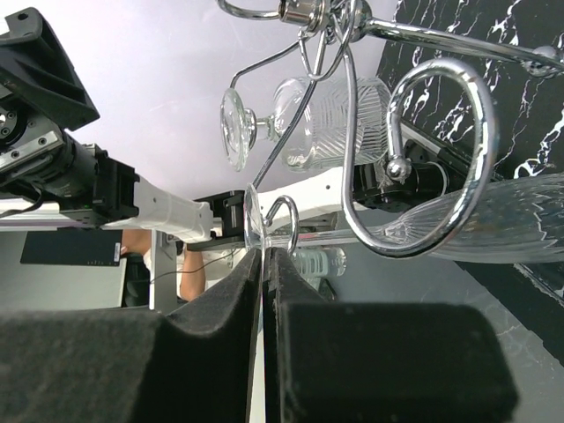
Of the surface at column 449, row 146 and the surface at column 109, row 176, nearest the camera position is the surface at column 109, row 176.
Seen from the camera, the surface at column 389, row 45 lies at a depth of 63.3 cm.
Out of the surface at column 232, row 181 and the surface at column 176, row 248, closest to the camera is the surface at column 232, row 181.
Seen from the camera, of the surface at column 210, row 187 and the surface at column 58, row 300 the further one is the surface at column 58, row 300.
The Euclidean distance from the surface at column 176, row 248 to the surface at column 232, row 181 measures 31.4 cm.
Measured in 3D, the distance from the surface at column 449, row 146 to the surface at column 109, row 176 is 45.2 cm.
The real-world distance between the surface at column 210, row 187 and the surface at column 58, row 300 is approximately 278.5 cm.
